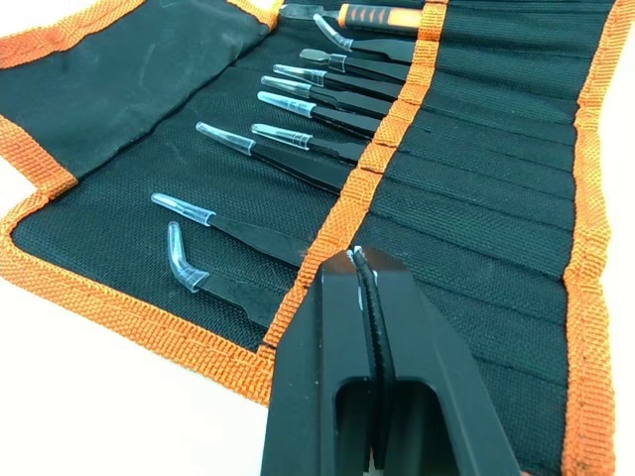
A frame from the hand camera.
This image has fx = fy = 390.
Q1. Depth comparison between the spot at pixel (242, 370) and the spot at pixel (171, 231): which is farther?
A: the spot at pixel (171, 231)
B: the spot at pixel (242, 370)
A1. A: the spot at pixel (171, 231)

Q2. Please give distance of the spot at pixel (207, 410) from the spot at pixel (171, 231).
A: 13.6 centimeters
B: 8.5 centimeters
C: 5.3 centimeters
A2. C: 5.3 centimeters

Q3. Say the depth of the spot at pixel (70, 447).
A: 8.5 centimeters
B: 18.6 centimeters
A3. A: 8.5 centimeters

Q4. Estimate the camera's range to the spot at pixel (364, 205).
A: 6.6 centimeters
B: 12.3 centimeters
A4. B: 12.3 centimeters

